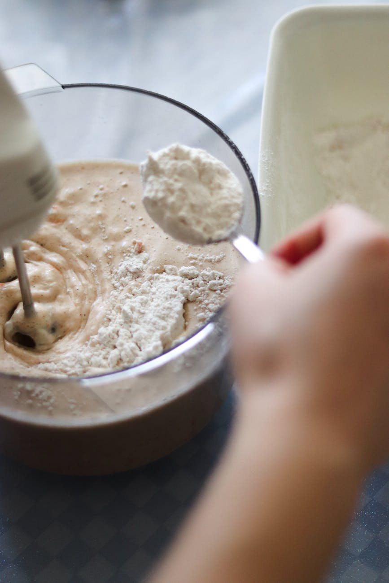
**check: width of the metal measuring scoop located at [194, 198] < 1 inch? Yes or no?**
no

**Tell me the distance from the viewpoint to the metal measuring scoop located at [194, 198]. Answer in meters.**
0.449 meters

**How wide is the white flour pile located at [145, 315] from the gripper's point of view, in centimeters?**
5.2 centimeters

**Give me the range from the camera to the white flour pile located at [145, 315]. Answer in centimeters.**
49.1 centimeters

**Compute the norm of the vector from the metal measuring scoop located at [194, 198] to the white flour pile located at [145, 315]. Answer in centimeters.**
7.9 centimeters

